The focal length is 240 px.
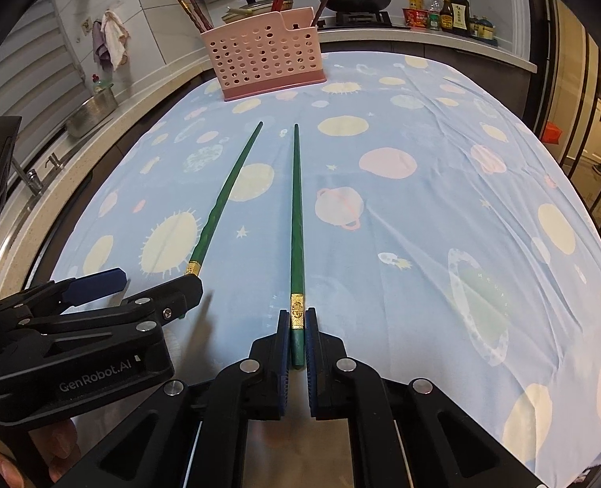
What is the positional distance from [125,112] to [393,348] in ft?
2.220

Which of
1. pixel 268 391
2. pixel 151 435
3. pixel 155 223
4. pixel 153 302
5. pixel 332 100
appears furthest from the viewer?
pixel 332 100

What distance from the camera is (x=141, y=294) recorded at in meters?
0.093

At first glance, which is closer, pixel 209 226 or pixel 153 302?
pixel 153 302

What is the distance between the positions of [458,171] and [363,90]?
0.695ft

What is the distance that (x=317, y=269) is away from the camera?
5.64 inches

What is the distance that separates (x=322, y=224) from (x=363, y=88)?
0.906 feet

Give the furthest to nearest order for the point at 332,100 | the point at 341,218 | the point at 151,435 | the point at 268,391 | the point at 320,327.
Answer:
1. the point at 332,100
2. the point at 341,218
3. the point at 320,327
4. the point at 268,391
5. the point at 151,435

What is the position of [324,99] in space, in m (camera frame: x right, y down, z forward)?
(0.033, -0.197, 0.294)

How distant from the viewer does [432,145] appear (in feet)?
0.645

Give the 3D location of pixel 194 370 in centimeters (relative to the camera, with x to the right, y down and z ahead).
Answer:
(-6.0, 7.1, 11.7)

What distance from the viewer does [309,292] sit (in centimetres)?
13.5

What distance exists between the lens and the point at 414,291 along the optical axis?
12.3 centimetres

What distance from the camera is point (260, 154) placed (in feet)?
0.758

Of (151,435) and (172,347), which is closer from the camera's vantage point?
(151,435)

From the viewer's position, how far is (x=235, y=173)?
0.216 m

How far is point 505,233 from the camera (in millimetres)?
129

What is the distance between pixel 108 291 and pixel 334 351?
0.558 feet

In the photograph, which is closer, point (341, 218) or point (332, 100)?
point (341, 218)

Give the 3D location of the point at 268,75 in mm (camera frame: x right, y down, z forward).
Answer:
(-52, -285, 342)

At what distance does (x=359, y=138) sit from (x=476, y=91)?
321mm

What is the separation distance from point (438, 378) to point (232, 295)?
0.124 meters

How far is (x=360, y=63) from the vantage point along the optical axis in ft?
1.294
